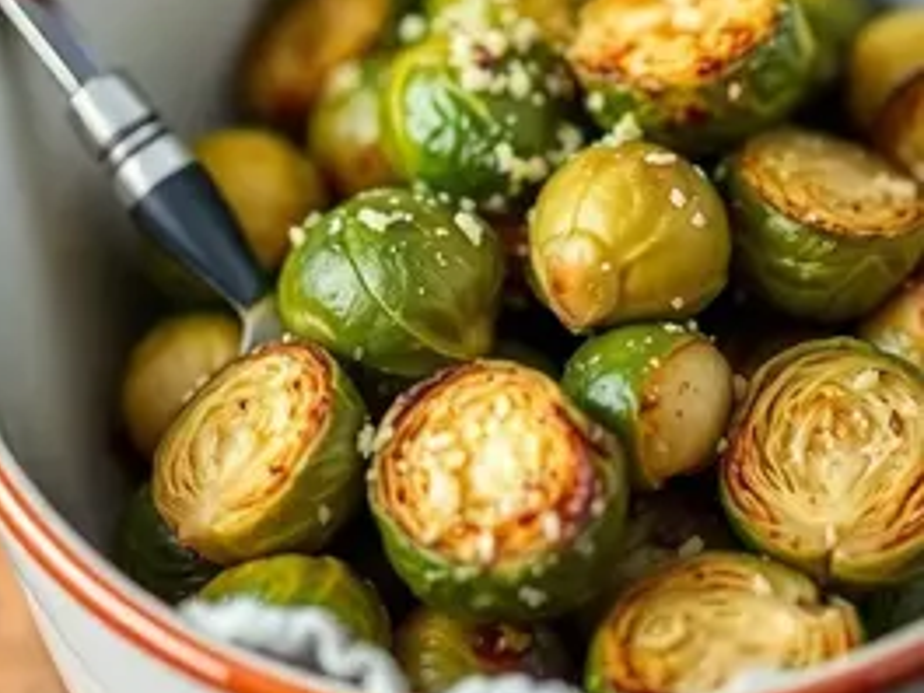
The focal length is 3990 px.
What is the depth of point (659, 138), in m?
0.608
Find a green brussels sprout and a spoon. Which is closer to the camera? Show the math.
Green brussels sprout: pixel (715, 628), depth ~ 54.5 cm
Spoon: pixel (47, 36), depth ~ 61.4 cm
Comparison: 54.5 < 61.4
Closer to the camera: green brussels sprout
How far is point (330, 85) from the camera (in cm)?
65.2
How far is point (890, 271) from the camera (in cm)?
59.2
